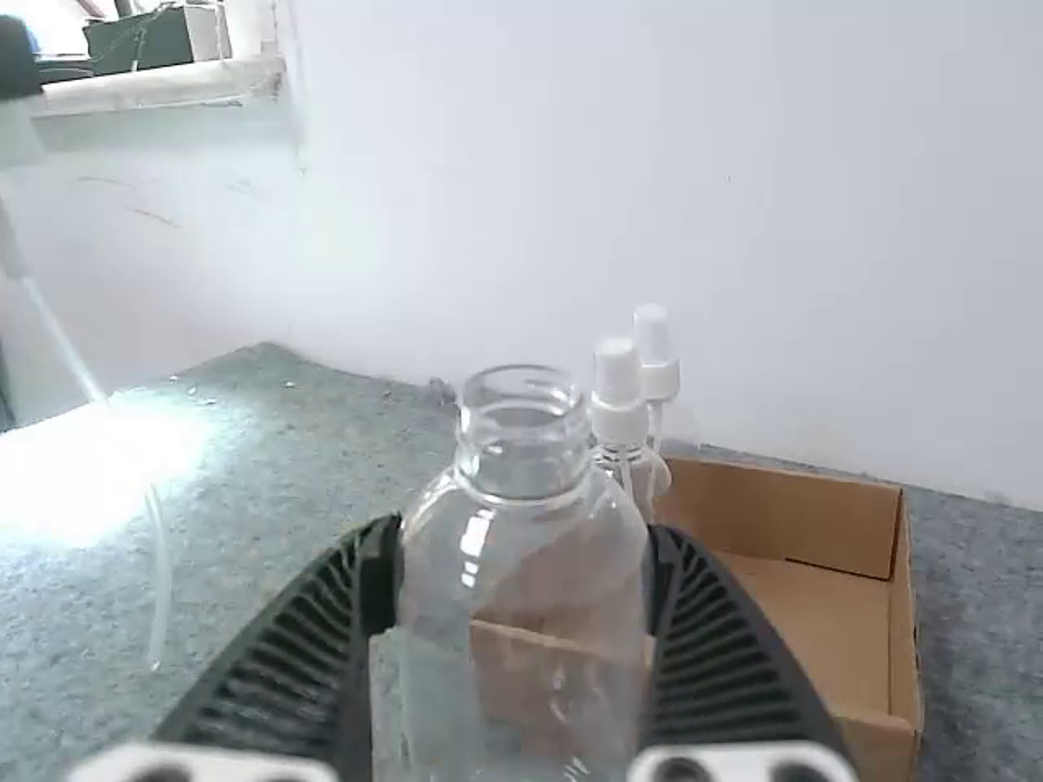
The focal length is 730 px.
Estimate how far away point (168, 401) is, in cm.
66.8
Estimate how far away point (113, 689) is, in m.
0.335
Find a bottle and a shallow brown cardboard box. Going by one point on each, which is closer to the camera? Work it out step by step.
Bottle: pixel (523, 544), depth ≈ 9.8 cm
Shallow brown cardboard box: pixel (817, 544), depth ≈ 37.6 cm
Compare the depths: 9.8 < 37.6
Answer: bottle
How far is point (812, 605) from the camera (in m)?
0.357
